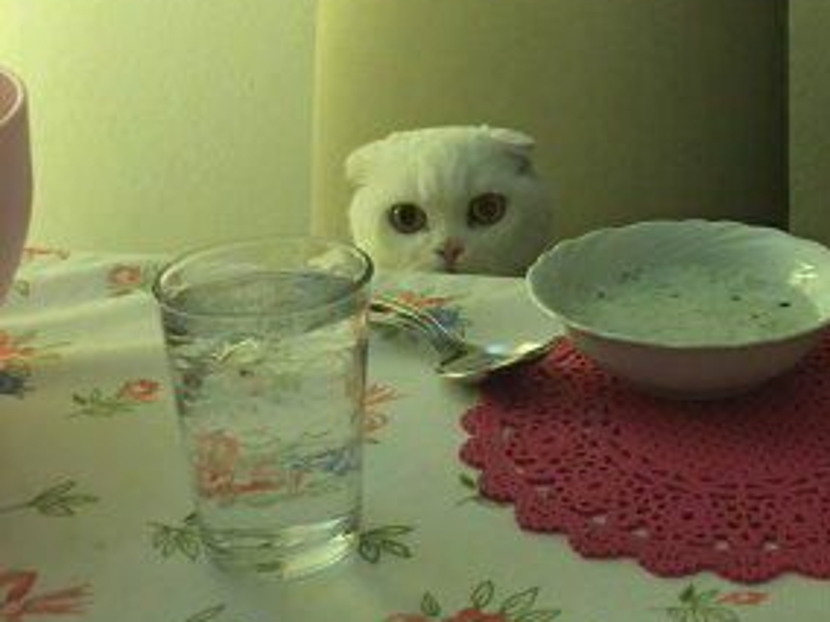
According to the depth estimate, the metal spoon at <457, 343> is 1.39 meters from the camera.
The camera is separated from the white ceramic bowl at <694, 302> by 1.40 meters.
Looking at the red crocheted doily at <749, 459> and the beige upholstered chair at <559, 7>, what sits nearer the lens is the red crocheted doily.
